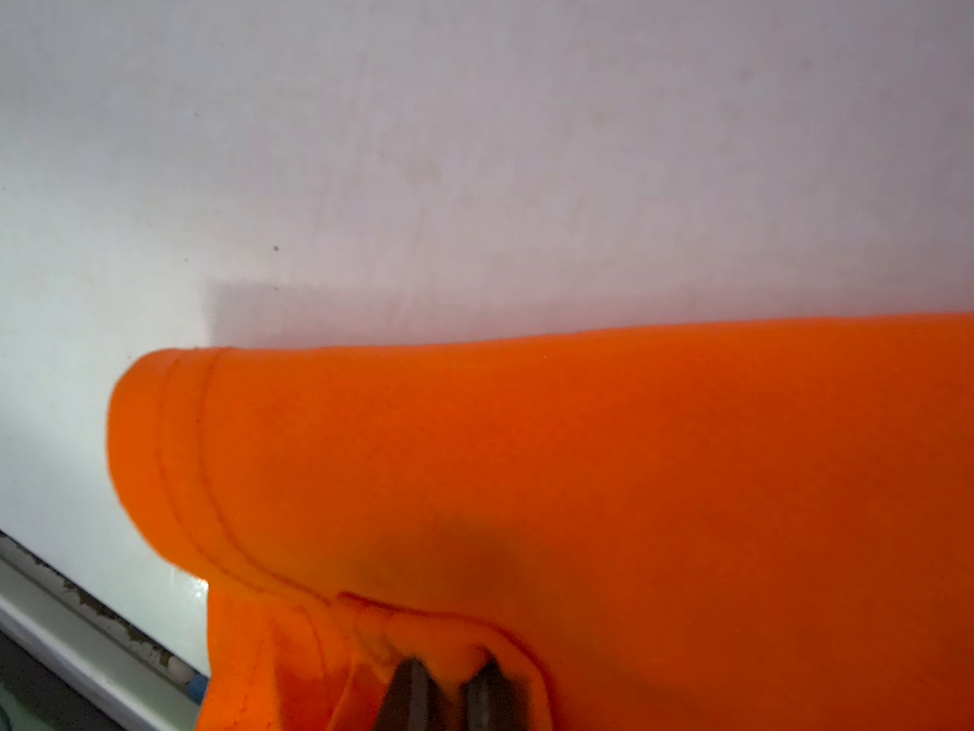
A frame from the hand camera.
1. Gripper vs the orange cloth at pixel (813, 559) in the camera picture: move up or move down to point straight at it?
Camera frame says up.
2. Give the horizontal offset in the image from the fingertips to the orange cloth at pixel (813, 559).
4.6 cm right, more or less.
